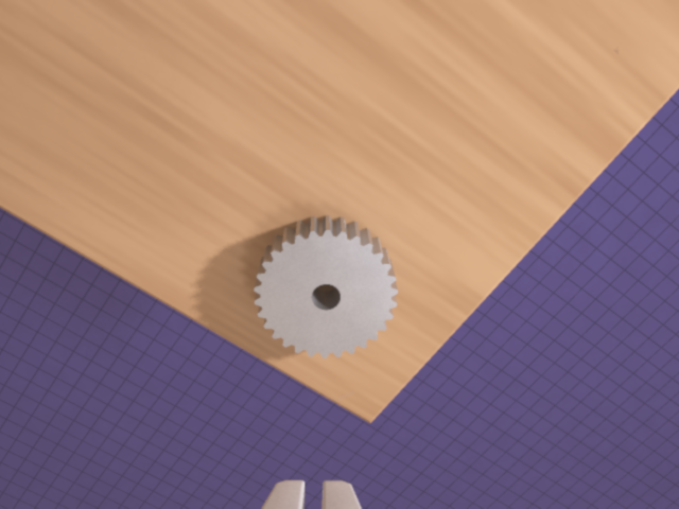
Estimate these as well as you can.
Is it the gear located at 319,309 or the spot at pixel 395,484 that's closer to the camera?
The gear located at 319,309.
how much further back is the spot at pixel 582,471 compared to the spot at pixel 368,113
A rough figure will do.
1.30 m.
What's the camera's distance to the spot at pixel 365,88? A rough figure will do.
0.19 m.
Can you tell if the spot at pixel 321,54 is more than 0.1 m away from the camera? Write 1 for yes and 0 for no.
1
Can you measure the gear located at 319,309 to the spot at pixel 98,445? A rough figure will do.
1.41 m.
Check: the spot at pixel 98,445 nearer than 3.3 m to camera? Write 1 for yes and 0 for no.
1
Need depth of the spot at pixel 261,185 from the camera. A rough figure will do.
0.20 m.
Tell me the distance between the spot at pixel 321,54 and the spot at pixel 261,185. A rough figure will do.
0.05 m.
